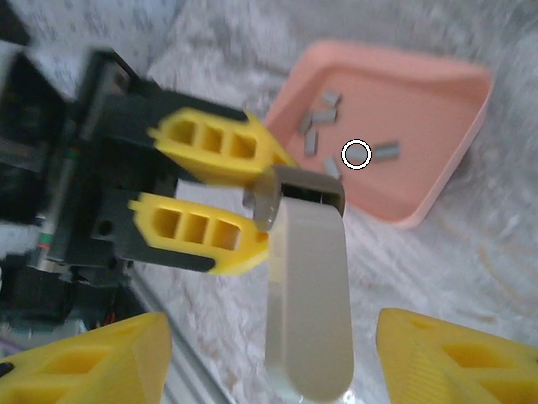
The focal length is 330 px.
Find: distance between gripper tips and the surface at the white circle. 24.3 cm.
